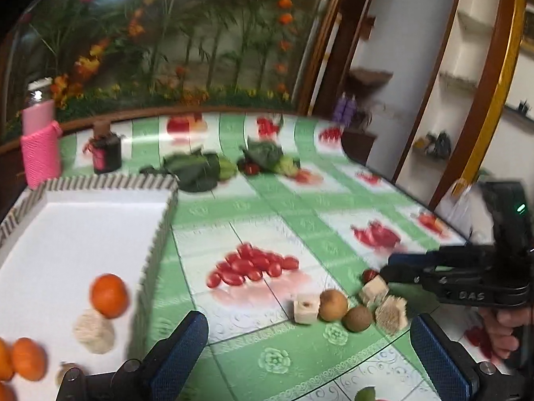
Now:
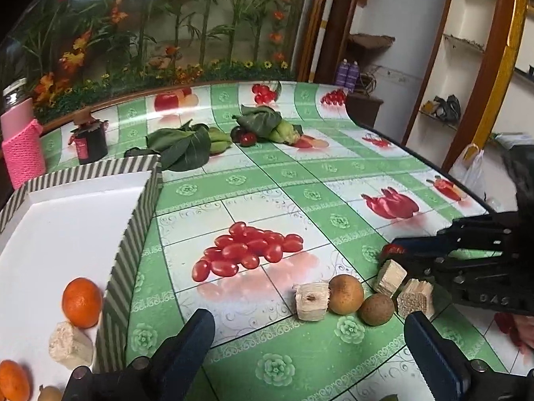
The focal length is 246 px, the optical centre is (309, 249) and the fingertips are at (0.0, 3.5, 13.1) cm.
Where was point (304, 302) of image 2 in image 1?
[300, 307]
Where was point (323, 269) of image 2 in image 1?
[315, 285]
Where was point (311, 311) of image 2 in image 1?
[306, 314]
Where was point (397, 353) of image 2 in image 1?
[375, 355]
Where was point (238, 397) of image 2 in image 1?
[243, 380]
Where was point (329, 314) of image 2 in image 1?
[319, 320]
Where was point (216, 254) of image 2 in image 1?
[226, 267]
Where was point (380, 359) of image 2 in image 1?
[360, 358]
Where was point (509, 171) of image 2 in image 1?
[486, 203]
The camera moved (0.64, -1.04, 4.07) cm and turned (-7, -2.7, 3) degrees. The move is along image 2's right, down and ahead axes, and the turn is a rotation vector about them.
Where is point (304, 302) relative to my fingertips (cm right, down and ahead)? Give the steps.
Same point in image 1: (300, 307)
Lens distortion: small
Without the rotation = (300, 307) rotated by (7, 2.7, -3) degrees = (314, 276)
Disparity in y = 276 − 302 = -26 px
Pixels from centre = 276 − 249 = 27 px
Depth = (focal length × move down − pixels from centre × move ahead) ÷ disparity = (246 × (-1.04) − 27 × 4.07) ÷ (-26) = (-255.84 − 109.89) ÷ (-26) = -365.73 ÷ (-26) = 14.1 cm
Right of the camera = (x − centre x) × depth ÷ focal length = (304 − 309) × 14.1 ÷ 246 = -0.3 cm
Down from the camera = (y − centre y) × depth ÷ focal length = (302 − 249) × 14.1 ÷ 246 = 3.0 cm
From the fingertips = (right, down, depth) − fingertips = (-0.3, 3.0, 14.1) − (0.0, 3.5, 13.1) = (-0.3, -0.5, 1.0) cm
Between the fingers? maybe
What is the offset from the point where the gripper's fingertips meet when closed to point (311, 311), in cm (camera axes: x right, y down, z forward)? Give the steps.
Same point in image 1: (306, 314)
Lens distortion: small
Without the rotation = (306, 314) rotated by (7, 2.7, -3) degrees = (320, 283)
Disparity in y = 283 − 311 = -28 px
Pixels from centre = 283 − 249 = 34 px
Depth = (focal length × move down − pixels from centre × move ahead) ÷ disparity = (246 × (-1.04) − 34 × 4.07) ÷ (-28) = (-255.84 − 138.38) ÷ (-28) = -394.22 ÷ (-28) = 14.1 cm
Right of the camera = (x − centre x) × depth ÷ focal length = (311 − 309) × 14.1 ÷ 246 = 0.1 cm
Down from the camera = (y − centre y) × depth ÷ focal length = (311 − 249) × 14.1 ÷ 246 = 3.6 cm
From the fingertips = (right, down, depth) − fingertips = (0.1, 3.6, 14.1) − (0.0, 3.5, 13.1) = (0.1, 0.1, 1.0) cm
Between the fingers? maybe
